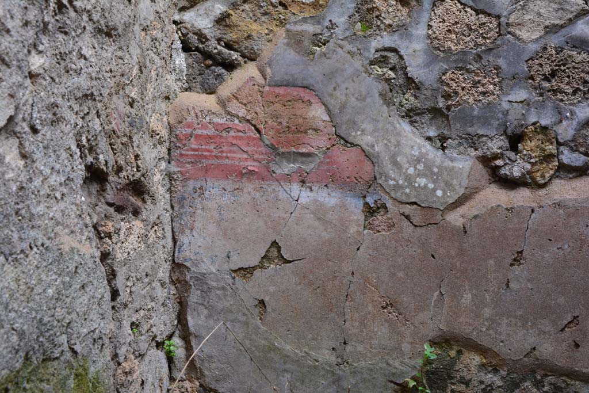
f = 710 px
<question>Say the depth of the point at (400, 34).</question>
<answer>1169 mm</answer>
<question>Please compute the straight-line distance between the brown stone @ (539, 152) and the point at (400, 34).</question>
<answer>295 mm</answer>
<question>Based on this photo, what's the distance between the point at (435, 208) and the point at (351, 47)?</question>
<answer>297 mm</answer>
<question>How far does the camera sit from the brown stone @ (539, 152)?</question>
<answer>1148 mm</answer>
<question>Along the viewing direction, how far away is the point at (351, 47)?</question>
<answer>1174 mm</answer>
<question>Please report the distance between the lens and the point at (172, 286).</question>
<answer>1169 mm</answer>
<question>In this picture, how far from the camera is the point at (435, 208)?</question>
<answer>1150 mm</answer>
